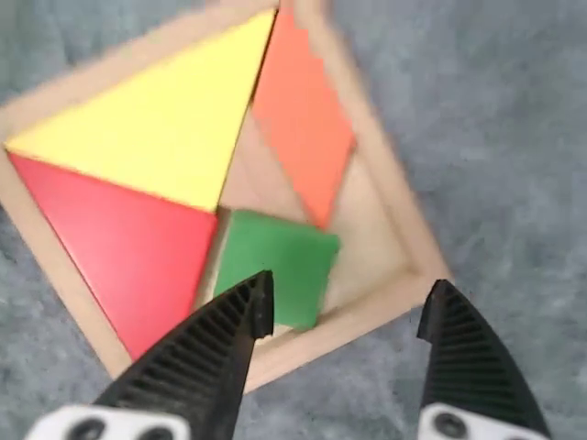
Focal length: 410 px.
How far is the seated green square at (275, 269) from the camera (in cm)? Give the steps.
Actual span ≈ 3.9 cm
Edges: (220, 252), (325, 286)
Apparent span = √((325 − 220)² + (286 − 252)²) = 110 px
Depth = focal length × actual span / apparent span = 410 × 3.9 / 110 = 14.5 cm
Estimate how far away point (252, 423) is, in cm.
15.6
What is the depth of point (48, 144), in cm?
13.2
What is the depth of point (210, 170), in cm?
13.6
